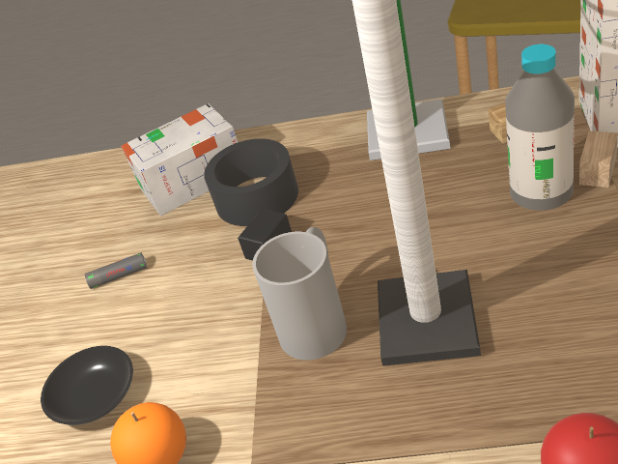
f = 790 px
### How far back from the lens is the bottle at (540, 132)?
Somewhere near 74.1 centimetres.

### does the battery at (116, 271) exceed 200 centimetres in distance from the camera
no

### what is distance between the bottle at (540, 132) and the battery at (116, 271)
They're about 46.2 centimetres apart.

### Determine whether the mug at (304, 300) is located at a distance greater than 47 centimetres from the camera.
yes

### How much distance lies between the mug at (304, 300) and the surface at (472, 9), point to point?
About 128.0 centimetres.

